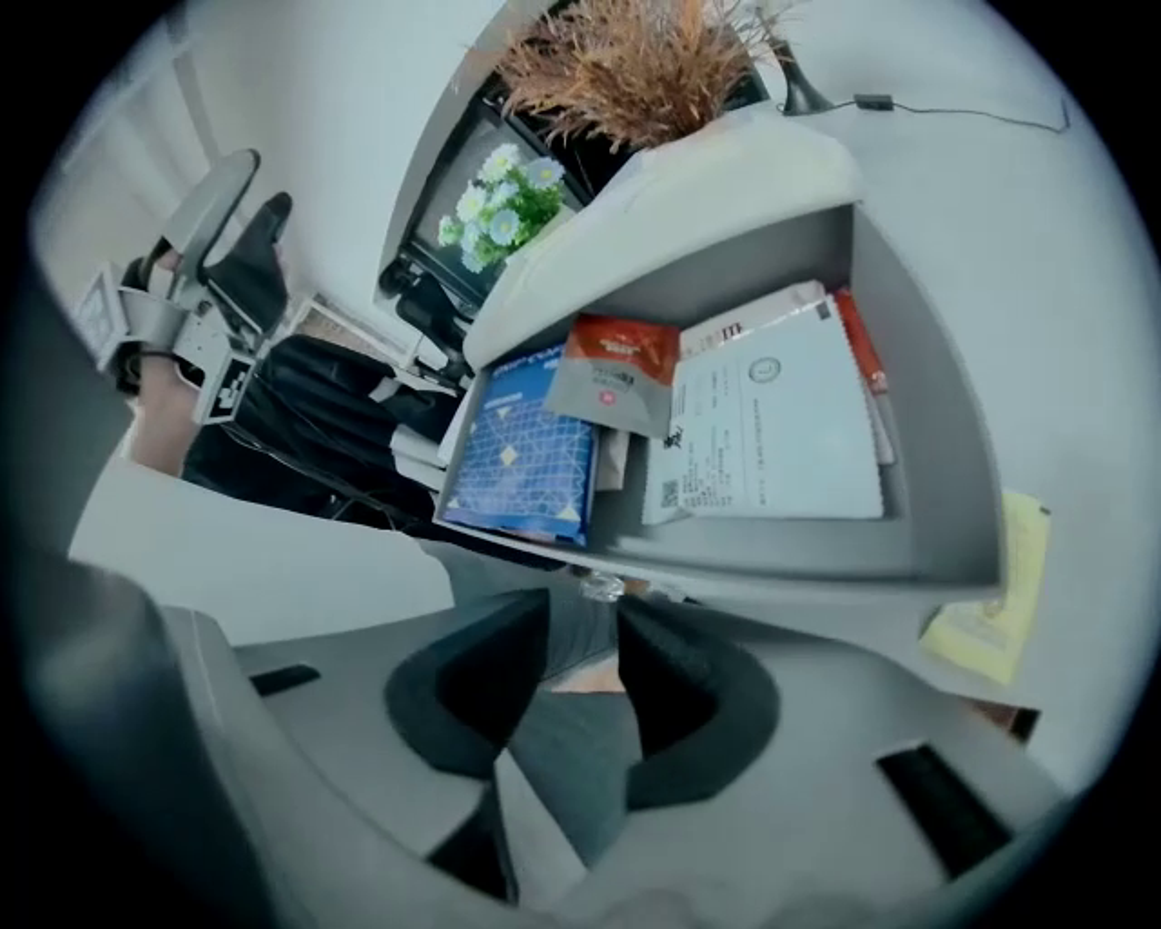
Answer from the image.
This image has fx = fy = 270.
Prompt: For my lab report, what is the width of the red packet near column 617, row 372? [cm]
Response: Approximately 5.6 centimetres.

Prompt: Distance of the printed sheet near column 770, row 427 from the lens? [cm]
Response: Approximately 8.6 centimetres.

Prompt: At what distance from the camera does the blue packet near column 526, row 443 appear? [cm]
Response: Approximately 14.6 centimetres.

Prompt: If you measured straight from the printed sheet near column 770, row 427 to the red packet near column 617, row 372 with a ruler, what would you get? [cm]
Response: Approximately 7.2 centimetres.

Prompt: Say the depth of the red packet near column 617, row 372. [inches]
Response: Approximately 5.0 inches.

